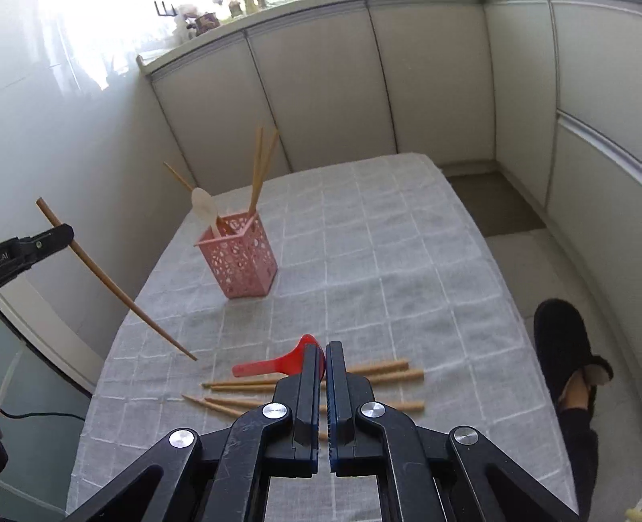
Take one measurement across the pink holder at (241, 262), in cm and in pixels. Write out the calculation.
Real size ≈ 8.7 cm
Opposite edges: (211, 269), (269, 245)
Size in the image = √((269 - 211)² + (269 - 245)²) = 63 px
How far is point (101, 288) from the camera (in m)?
0.58
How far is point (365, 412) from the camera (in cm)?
6.5
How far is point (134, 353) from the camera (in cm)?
36.9
